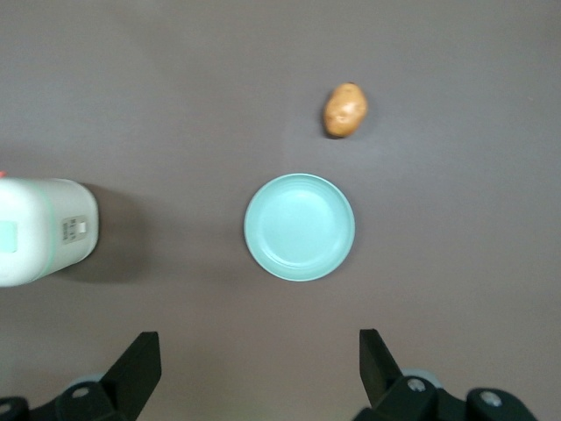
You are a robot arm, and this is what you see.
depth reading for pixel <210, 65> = 0.617 m.
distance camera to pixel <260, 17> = 0.605 m.
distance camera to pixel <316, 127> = 0.620 m.
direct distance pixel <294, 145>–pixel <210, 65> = 0.212 m.
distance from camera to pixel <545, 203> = 0.615 m.
